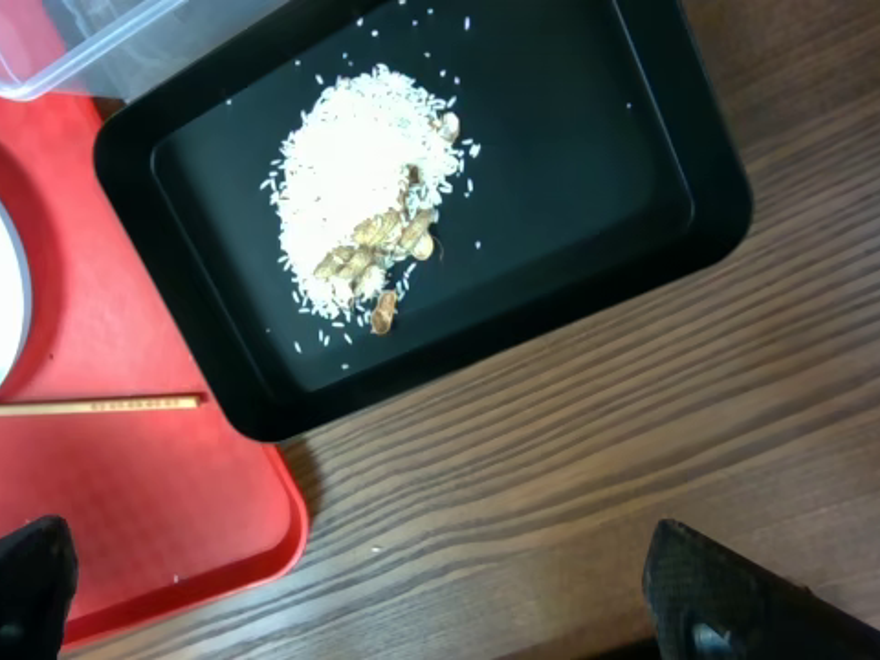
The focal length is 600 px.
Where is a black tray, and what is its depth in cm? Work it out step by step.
Location: (607, 208)
Edges: (152, 277), (696, 52)
Span in the image = √((696 − 152)² + (277 − 52)²) = 589 px
True span ≈ 27.0 cm
Distance from the camera = focal length × true span ÷ span in the image = 600 × 27.0 ÷ 589 = 27.5 cm
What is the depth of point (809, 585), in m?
0.32
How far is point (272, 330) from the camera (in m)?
0.34
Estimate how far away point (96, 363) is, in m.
0.37
